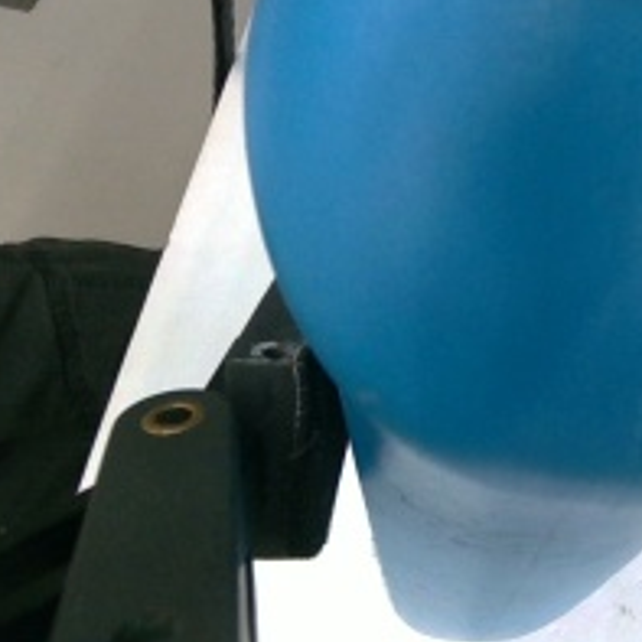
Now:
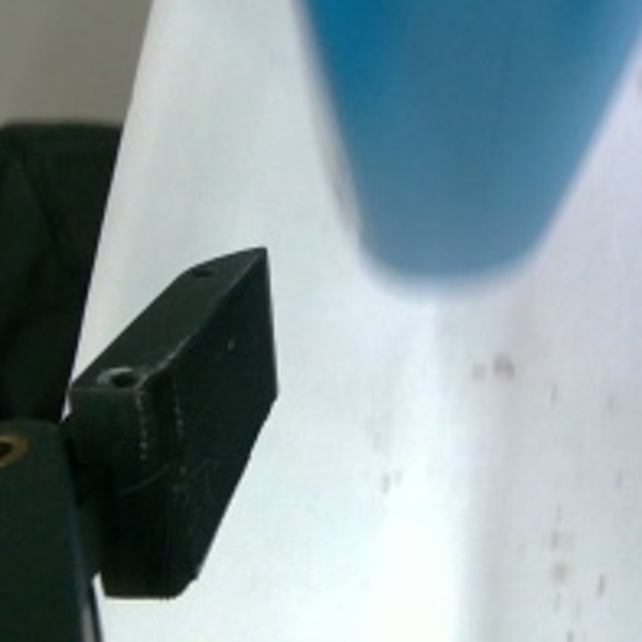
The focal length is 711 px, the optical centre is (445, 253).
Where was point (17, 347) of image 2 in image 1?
[5, 470]
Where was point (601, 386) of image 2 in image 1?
[619, 587]
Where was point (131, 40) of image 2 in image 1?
[159, 152]
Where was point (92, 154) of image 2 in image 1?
[115, 278]
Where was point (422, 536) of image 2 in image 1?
out of view
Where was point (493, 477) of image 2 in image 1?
out of view
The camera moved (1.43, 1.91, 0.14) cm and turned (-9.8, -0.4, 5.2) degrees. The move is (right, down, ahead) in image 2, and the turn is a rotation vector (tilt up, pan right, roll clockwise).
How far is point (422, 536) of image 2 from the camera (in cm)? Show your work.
Match in image 1: out of view, so can't triangulate
Depth by eye: about 25.2 cm
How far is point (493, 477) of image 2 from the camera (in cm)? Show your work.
Match in image 1: out of view, so can't triangulate
Depth by eye: about 25.9 cm
